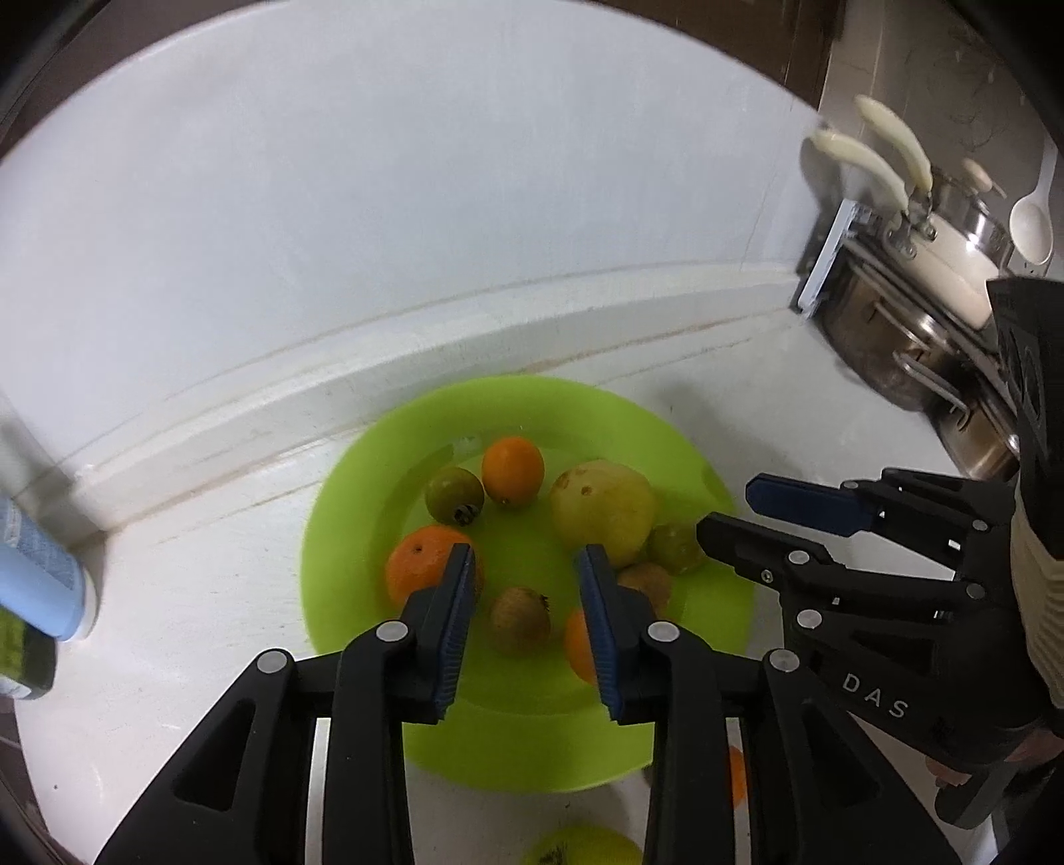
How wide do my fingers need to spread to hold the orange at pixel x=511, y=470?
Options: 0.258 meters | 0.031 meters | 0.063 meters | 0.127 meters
0.031 meters

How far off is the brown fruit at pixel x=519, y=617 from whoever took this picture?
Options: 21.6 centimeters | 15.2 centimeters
15.2 centimeters

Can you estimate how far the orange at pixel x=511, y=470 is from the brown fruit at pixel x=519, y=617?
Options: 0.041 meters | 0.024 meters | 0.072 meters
0.072 meters

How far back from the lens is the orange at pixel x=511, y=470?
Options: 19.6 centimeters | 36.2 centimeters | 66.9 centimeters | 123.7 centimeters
19.6 centimeters

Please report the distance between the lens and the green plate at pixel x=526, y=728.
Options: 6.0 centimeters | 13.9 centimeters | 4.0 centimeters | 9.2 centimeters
13.9 centimeters

